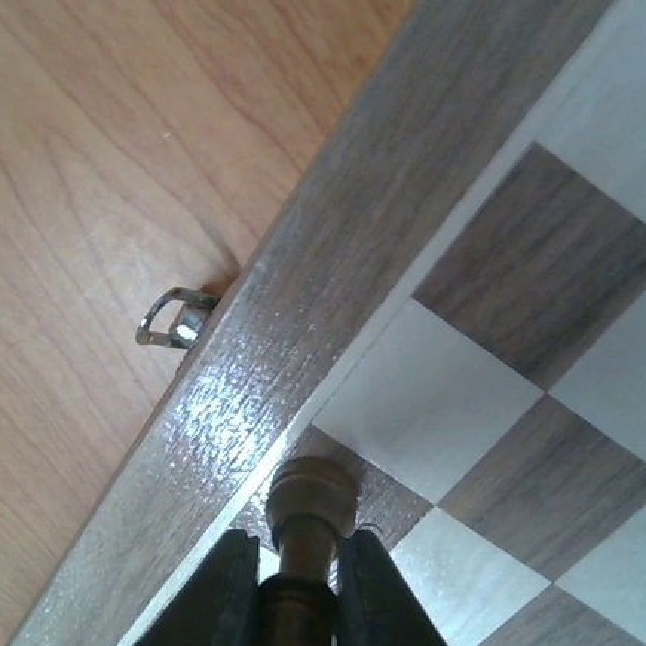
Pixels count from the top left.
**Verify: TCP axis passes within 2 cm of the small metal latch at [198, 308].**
no

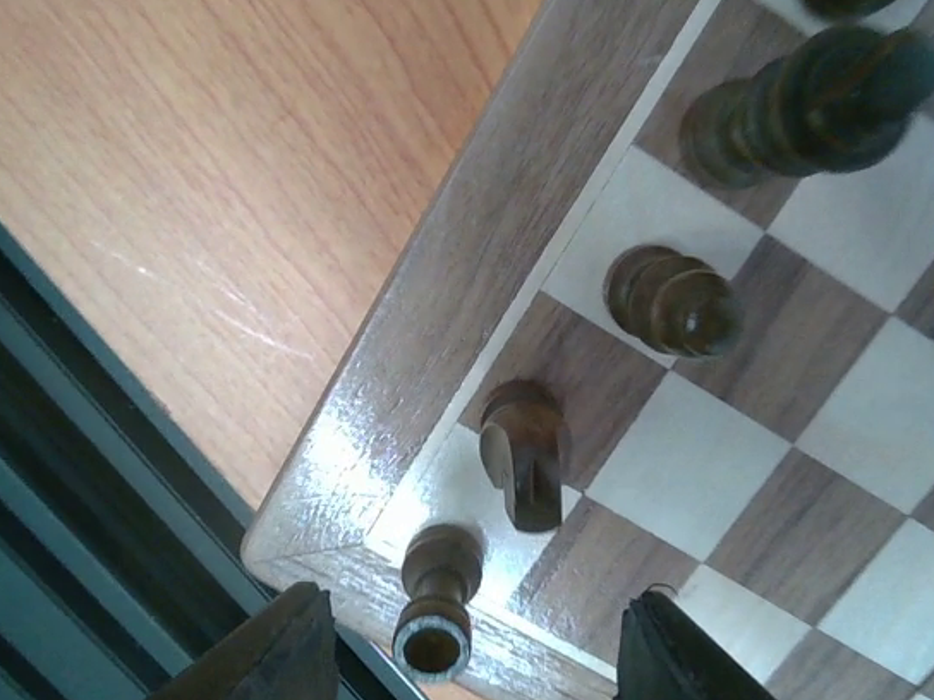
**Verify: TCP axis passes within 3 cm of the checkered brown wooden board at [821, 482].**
no

